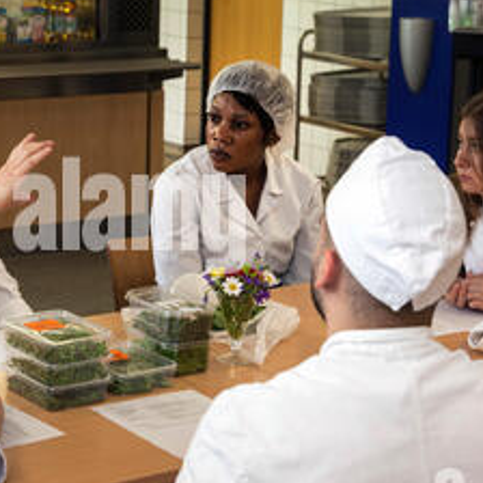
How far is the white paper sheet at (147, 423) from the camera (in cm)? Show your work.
Edge pixels: (94, 408), (185, 454)
Real size ≈ 19.7 cm
Size in pixels = √((185 - 94)² + (454 - 408)²) = 102 px
Focal length ≈ 1310 px
Depth = focal length · real size / size in pixels = 1310 · 19.7 / 102 = 253.0 cm
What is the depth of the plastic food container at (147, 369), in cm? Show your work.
Edge pixels: (109, 369), (176, 369)
Real size ≈ 13.8 cm
Size in pixels = 176 - 109 = 67 px
Depth = focal length · real size / size in pixels = 1310 · 13.8 / 67 = 269.8 cm
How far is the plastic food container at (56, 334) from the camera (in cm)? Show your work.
Edge pixels: (7, 345), (105, 331)
Real size ≈ 19.7 cm
Size in pixels = √((105 - 7)² + (345 - 331)²) = 99 px
Depth = focal length · real size / size in pixels = 1310 · 19.7 / 99 = 260.7 cm
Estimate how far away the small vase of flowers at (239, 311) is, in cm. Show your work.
Edge pixels: (235, 265), (235, 355)
Real size ≈ 19.5 cm
Size in pixels = 355 - 265 = 90 px
Depth = focal length · real size / size in pixels = 1310 · 19.5 / 90 = 283.8 cm
